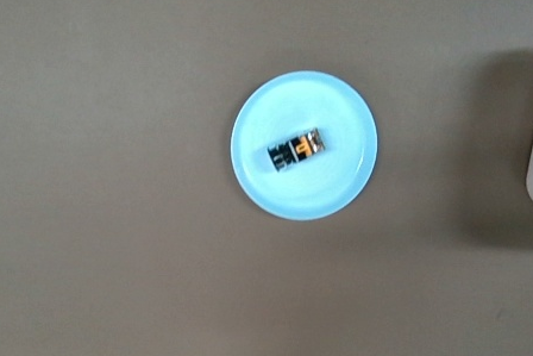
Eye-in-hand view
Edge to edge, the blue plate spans 187 millimetres.
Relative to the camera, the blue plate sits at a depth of 616 millimetres.
